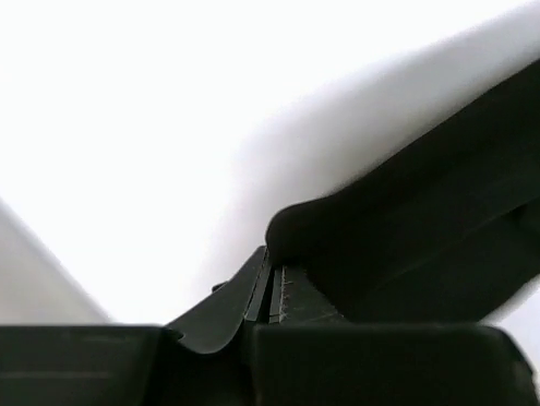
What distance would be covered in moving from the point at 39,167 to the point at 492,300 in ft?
0.878

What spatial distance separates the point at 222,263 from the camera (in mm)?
262

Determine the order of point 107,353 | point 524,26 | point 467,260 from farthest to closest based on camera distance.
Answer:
1. point 467,260
2. point 524,26
3. point 107,353

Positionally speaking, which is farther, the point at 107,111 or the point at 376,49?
the point at 107,111

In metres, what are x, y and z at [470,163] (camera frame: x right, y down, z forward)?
(0.088, -0.017, 0.182)

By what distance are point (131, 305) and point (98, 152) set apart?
11.1 centimetres

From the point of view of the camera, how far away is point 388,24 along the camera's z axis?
0.183 meters

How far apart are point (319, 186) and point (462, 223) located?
73 millimetres

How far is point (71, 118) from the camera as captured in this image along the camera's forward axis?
0.239 metres

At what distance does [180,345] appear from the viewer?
0.138 ft

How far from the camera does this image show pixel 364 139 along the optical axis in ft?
0.684

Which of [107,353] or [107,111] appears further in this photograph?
[107,111]

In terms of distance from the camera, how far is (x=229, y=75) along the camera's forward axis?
0.209 metres

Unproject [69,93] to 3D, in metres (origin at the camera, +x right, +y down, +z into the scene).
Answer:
(-0.106, -0.058, 0.233)

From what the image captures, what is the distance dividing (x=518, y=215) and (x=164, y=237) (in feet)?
0.638

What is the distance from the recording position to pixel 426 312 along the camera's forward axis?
0.732 feet

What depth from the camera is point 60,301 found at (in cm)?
31.1
